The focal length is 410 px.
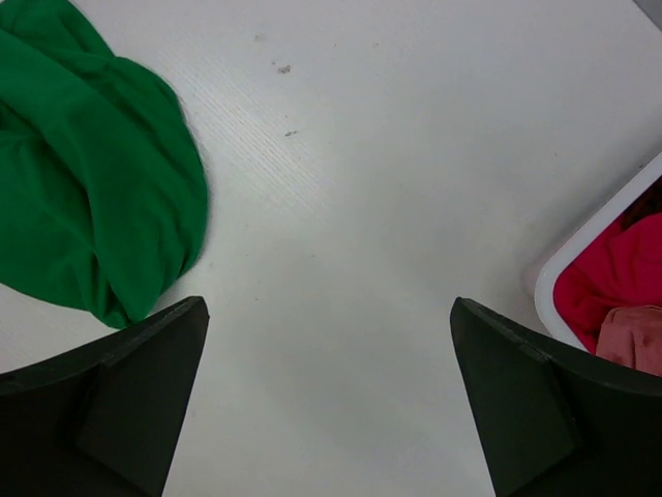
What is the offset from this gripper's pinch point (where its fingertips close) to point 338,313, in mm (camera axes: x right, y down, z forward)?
(11, 45, 254)

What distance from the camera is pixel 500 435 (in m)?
0.106

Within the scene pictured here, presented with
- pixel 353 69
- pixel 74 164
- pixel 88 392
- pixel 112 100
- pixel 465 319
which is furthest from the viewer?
pixel 353 69

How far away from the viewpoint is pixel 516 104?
1.320ft

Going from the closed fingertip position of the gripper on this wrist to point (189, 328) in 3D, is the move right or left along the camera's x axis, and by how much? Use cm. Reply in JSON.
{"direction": "left", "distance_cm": 4.4}

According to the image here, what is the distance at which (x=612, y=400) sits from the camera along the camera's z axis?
6.3cm

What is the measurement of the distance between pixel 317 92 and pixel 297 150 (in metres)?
0.058

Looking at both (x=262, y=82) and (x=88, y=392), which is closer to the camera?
(x=88, y=392)

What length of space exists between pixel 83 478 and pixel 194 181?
32.3 centimetres

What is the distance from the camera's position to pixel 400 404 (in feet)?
1.358

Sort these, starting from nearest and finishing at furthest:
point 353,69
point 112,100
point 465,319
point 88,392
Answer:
point 88,392 → point 465,319 → point 112,100 → point 353,69

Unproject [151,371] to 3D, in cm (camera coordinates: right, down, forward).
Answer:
(-4.5, 3.2, 10.4)

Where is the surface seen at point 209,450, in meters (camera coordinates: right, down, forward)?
(-0.117, 0.203, 0.403)

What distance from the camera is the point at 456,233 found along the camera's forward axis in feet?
1.335

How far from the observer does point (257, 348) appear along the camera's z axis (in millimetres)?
400

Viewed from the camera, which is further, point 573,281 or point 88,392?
point 573,281

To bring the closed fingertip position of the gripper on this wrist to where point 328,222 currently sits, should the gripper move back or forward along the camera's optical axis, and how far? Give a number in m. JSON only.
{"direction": "forward", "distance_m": 0.248}

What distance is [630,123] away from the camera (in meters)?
0.412

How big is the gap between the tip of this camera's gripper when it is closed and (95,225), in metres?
0.242

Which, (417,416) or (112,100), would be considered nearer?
(112,100)

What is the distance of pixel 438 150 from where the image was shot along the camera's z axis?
40.0cm

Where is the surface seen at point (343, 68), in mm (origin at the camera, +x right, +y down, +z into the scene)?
(16, -170, 388)

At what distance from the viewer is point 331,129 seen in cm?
39.1

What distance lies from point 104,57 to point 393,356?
390 millimetres

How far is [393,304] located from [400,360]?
0.058 metres

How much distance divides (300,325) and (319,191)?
5.22 inches
